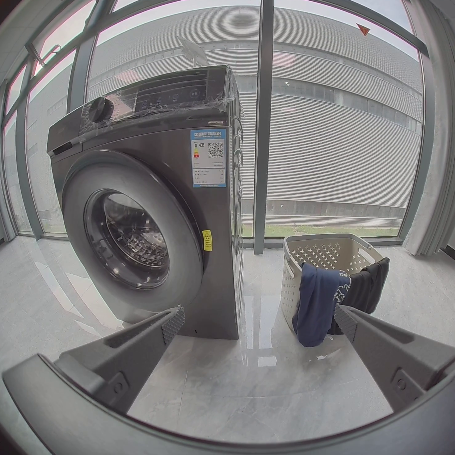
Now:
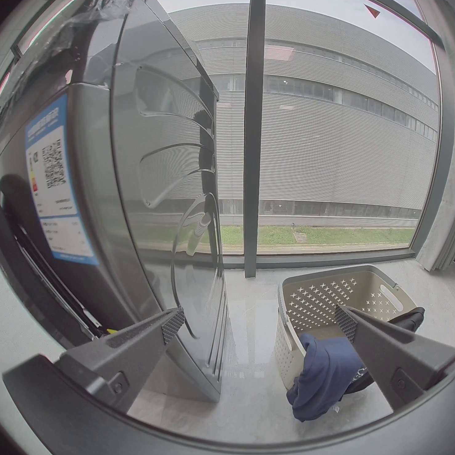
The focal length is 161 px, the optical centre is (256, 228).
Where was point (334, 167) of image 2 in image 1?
[326, 166]
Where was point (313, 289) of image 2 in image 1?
[307, 249]
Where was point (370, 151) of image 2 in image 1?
[356, 152]
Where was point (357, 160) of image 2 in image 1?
[345, 159]
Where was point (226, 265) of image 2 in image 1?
[239, 245]
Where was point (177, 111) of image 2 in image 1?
[237, 133]
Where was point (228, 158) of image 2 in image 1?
[242, 158]
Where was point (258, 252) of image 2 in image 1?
[266, 235]
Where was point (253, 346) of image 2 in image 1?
[263, 300]
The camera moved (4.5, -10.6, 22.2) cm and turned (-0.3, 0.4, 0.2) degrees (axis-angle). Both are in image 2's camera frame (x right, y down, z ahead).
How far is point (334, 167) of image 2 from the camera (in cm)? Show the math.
Same point in image 1: (326, 166)
Lens distortion: too large to triangulate
Depth ≈ 82.8 cm
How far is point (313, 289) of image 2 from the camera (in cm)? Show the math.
Same point in image 1: (307, 249)
Lens distortion: too large to triangulate
Depth ≈ 47.7 cm
